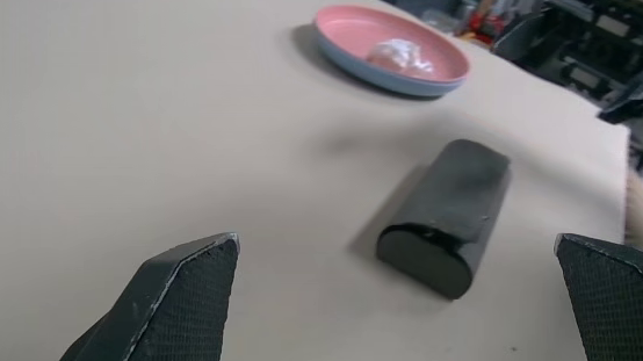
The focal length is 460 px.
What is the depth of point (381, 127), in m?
0.415
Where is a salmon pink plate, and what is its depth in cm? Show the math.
Location: (351, 31)
Edge pixels: (316, 27), (466, 77)
Size in pixels = √((466 - 316)² + (77 - 27)²) = 158 px
Actual size ≈ 18.3 cm
Depth = focal length · actual size / size in pixels = 460 · 18.3 / 158 = 53.3 cm
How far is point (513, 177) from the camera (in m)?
0.421
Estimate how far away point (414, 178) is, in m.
0.365
